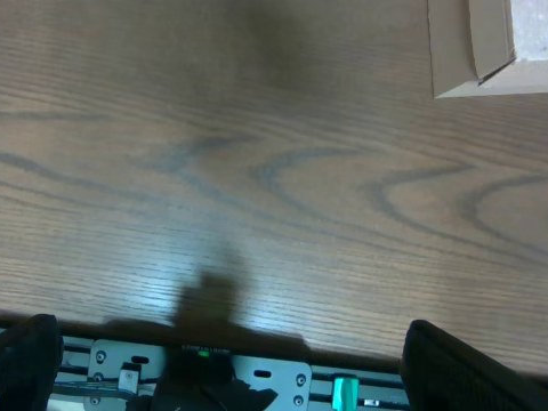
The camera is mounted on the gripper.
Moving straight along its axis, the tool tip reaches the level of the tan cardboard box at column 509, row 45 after 219 millimetres.
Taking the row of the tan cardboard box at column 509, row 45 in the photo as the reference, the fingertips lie below it.
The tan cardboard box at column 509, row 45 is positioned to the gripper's right.
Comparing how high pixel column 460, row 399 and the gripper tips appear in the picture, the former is lower.
